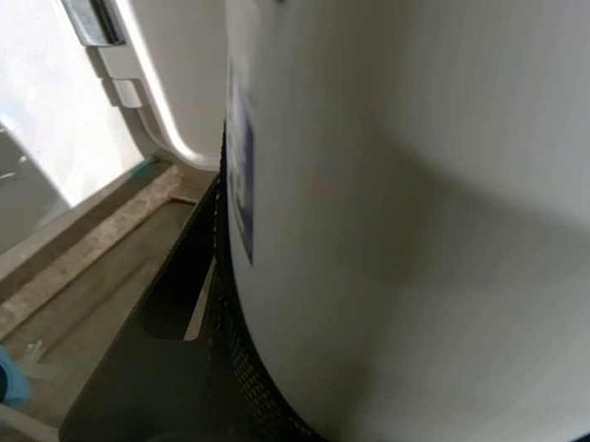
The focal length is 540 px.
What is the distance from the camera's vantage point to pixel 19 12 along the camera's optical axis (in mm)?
283

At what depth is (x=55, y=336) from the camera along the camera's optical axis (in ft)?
2.614

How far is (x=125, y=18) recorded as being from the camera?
0.956 feet

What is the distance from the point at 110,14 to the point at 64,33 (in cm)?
3.2

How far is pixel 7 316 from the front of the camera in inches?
27.65

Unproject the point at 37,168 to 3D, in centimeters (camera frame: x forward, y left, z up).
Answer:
(31.2, 14.9, 3.1)

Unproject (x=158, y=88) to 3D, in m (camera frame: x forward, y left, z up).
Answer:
(0.318, 0.081, 0.079)

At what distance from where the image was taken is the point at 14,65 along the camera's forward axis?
0.287 m

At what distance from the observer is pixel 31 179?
31.1cm

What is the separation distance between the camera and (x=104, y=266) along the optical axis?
84.0 centimetres

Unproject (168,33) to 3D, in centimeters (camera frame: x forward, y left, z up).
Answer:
(29.1, 6.8, 10.2)

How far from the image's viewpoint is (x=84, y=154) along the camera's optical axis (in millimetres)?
335

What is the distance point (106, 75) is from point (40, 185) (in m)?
0.078

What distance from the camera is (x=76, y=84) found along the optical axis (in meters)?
0.319

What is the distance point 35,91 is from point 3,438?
0.448 metres
